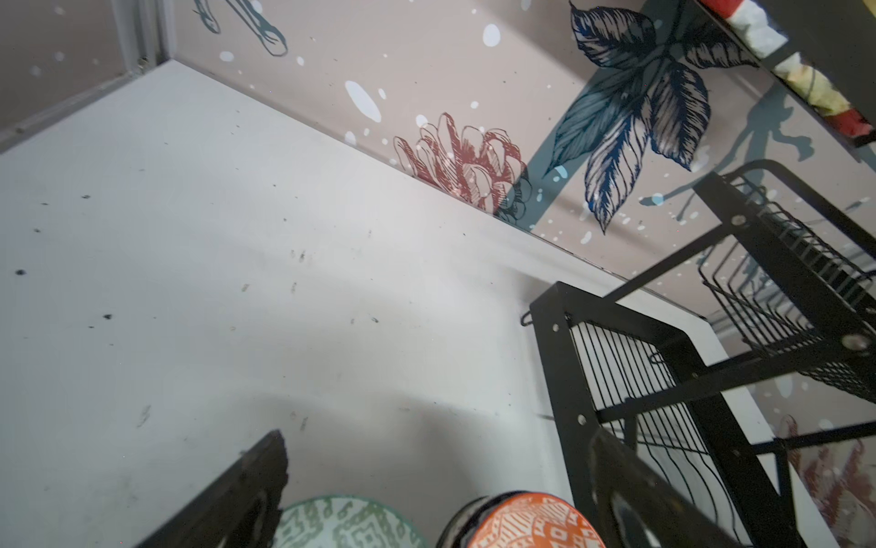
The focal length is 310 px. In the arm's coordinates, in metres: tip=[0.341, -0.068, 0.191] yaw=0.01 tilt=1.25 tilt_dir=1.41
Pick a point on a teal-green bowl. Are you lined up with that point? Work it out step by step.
Teal-green bowl: pixel (340, 525)
Spot straight below the gripper: (355, 488)
Error right in the picture ≈ -0.004 m
Error up in the picture ≈ -0.013 m
Picture right, in the arm's axes = (cos(yaw), sin(yaw)) = (cos(0.01), sin(0.01)) = (1.000, 0.010)
Picture up, in the arm's axes = (-sin(yaw), cos(yaw)) = (-0.010, 1.000)
Move = error right * picture right + error up * picture up = -0.004 * (1.000, 0.010) + (-0.013) * (-0.010, 1.000) = (-0.004, -0.013) m
Target = tip + move = (0.341, -0.068) + (-0.004, -0.013) = (0.337, -0.081) m
Length of the move = sqrt((-0.004)^2 + (-0.013)^2) = 0.014 m
Lined up (within 0.02 m)? 0.014 < 0.02, so yes
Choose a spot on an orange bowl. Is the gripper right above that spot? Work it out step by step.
Orange bowl: pixel (530, 523)
Spot straight below the gripper: (355, 488)
Error right in the picture ≈ 0.098 m
Error up in the picture ≈ -0.009 m
Picture right, in the arm's axes = (cos(yaw), sin(yaw)) = (cos(0.01), sin(0.01)) = (1.000, 0.010)
Picture up, in the arm's axes = (-sin(yaw), cos(yaw)) = (-0.010, 1.000)
Move = error right * picture right + error up * picture up = 0.098 * (1.000, 0.010) + (-0.009) * (-0.010, 1.000) = (0.098, -0.008) m
Target = tip + move = (0.341, -0.068) + (0.098, -0.008) = (0.439, -0.076) m
Length of the move = sqrt(0.098^2 + (-0.008)^2) = 0.098 m
Lined up (within 0.02 m)? 0.098 >= 0.02, so no
